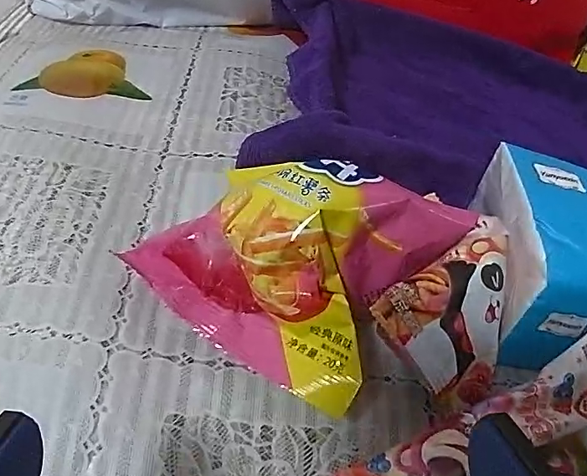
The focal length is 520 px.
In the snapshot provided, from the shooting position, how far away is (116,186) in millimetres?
240

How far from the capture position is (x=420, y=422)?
0.603 feet

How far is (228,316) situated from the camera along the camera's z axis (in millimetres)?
177

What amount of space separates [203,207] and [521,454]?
0.18 meters

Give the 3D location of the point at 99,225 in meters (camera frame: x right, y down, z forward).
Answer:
(-0.087, -0.006, 0.221)

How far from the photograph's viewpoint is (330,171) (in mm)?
173

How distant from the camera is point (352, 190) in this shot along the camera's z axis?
0.17 m

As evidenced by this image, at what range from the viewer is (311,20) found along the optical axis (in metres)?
0.37

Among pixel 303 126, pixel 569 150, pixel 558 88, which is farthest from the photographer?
pixel 558 88

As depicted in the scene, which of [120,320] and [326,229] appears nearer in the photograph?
[326,229]

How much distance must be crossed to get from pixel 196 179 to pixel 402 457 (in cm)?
16.3

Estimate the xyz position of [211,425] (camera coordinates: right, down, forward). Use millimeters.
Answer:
(-28, 65, 168)

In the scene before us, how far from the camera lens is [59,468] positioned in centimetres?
14.4

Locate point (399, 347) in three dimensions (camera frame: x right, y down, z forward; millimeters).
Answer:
(33, 34, 157)

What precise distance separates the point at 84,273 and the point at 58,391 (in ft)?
0.18

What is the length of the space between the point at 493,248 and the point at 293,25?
0.28 meters

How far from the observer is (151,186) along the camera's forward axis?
24.4 centimetres

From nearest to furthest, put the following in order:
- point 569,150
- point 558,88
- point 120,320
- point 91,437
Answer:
point 91,437 → point 120,320 → point 569,150 → point 558,88

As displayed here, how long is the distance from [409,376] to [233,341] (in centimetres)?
7.4

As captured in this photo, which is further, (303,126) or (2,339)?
(303,126)

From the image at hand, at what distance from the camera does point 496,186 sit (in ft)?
0.75

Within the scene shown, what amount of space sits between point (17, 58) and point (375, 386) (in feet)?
1.03
